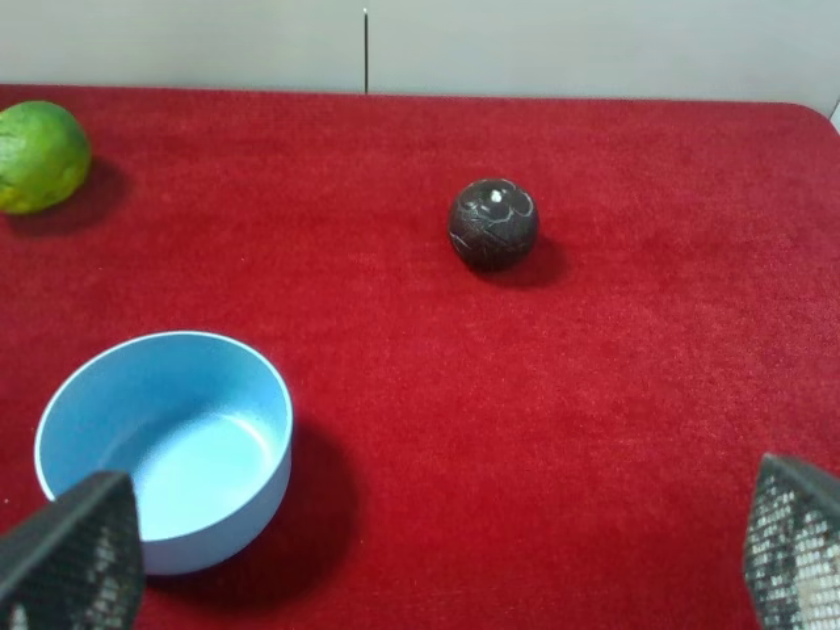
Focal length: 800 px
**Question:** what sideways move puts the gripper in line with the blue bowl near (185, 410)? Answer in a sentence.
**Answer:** Measured sideways from the fingers, the position of the blue bowl near (185, 410) is 12.3 centimeters left.

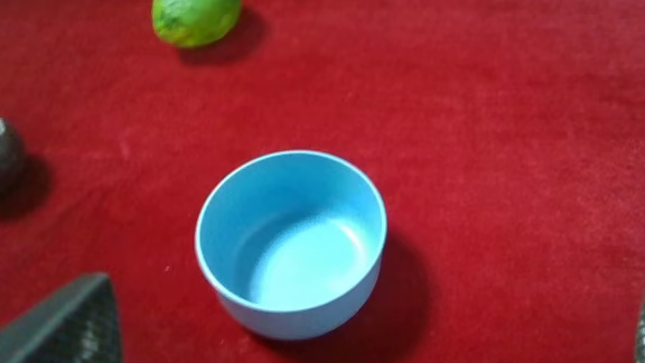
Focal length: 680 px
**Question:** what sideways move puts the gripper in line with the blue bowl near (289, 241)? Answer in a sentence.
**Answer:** Measured sideways from the fingers, the position of the blue bowl near (289, 241) is 4.2 centimeters left.

